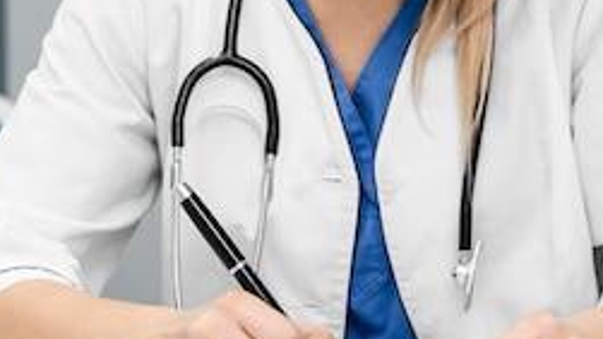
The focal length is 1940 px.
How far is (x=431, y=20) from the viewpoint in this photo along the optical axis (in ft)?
4.62

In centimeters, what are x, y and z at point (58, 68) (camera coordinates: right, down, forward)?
(-18, -7, 143)

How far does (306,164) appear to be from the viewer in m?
1.40

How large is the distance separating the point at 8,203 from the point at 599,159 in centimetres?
42

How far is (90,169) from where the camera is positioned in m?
1.40

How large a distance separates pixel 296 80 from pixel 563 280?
0.24 m

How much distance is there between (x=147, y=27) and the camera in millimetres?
1451

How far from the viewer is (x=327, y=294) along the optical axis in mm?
1415

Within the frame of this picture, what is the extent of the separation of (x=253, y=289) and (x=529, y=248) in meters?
0.23

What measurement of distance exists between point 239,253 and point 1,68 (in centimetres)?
173

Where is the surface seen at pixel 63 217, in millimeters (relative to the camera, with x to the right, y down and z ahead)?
(-169, 34, 1391)

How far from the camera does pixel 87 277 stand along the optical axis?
4.73ft

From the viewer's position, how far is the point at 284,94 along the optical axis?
142 centimetres

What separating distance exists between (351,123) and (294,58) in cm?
7

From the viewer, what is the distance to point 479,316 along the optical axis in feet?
4.67

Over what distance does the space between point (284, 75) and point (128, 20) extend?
12 cm

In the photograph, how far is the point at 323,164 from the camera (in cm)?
140

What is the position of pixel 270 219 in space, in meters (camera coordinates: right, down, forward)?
(-0.02, 0.04, 1.42)
